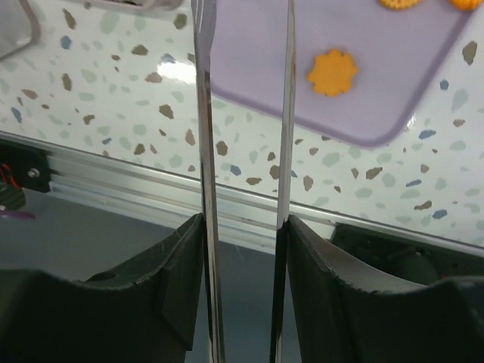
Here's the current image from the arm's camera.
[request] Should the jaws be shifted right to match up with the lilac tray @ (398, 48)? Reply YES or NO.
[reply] YES
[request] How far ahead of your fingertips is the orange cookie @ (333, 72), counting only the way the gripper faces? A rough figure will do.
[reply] about 179 millimeters
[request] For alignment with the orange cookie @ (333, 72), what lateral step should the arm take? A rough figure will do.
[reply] right 82 millimeters
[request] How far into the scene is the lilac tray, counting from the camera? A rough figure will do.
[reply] about 269 millimeters
